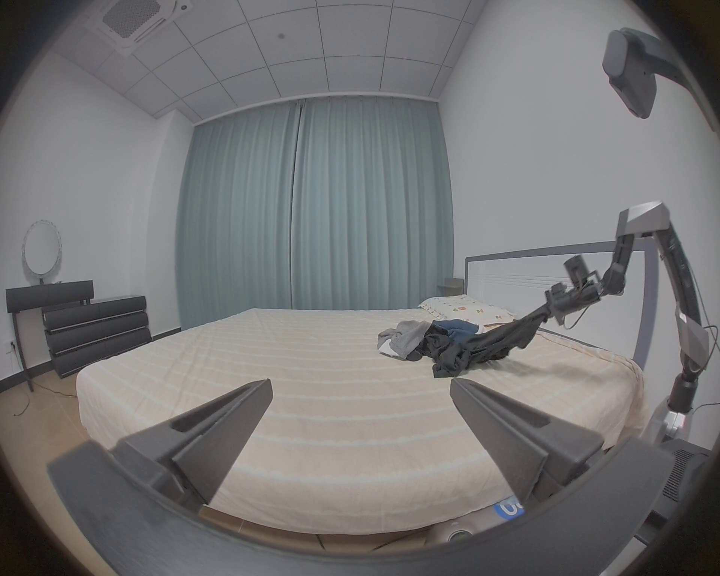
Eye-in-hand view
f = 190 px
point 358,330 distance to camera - 107 centimeters
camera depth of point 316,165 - 183 centimeters
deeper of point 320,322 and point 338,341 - point 320,322
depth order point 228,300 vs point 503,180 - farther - point 228,300
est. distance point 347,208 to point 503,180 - 140 centimeters
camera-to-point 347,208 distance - 188 centimeters
